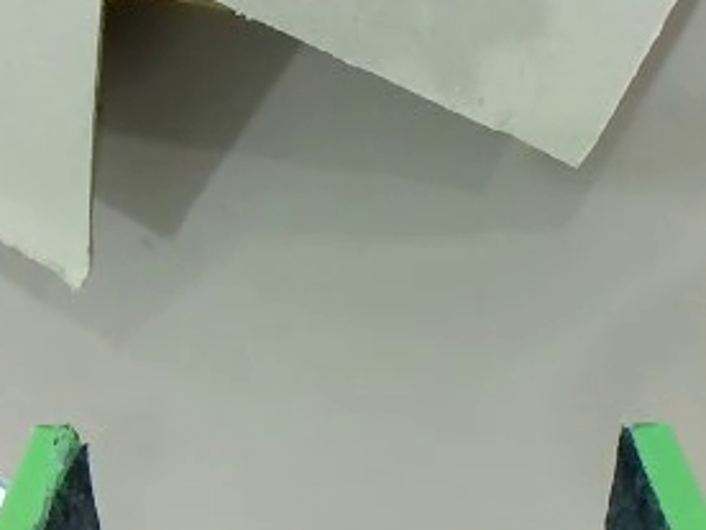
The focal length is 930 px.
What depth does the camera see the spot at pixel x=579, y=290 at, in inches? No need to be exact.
12

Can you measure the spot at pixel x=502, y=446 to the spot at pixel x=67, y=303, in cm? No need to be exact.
16

